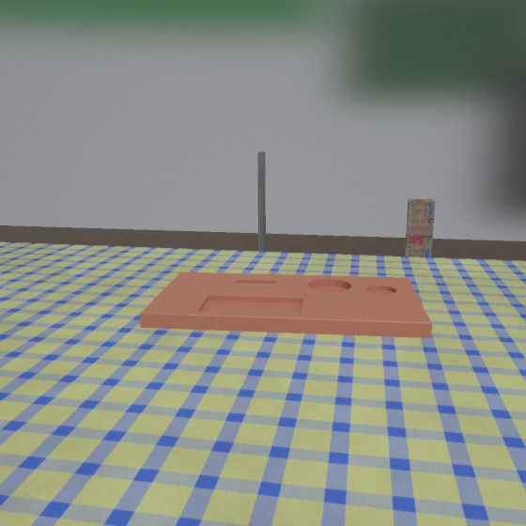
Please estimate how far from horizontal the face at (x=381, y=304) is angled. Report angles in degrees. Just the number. 0
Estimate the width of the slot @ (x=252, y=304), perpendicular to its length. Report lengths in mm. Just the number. 30
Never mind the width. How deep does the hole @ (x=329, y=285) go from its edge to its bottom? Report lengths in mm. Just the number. 5
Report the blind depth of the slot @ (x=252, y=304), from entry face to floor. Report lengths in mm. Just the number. 3
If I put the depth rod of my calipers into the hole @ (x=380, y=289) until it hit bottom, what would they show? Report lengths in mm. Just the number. 3
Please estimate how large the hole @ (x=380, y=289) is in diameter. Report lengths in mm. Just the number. 20
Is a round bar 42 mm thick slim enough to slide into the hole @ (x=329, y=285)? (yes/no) no
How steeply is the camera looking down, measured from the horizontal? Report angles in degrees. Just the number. 14
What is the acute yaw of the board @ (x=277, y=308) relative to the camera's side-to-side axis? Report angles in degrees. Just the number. 6
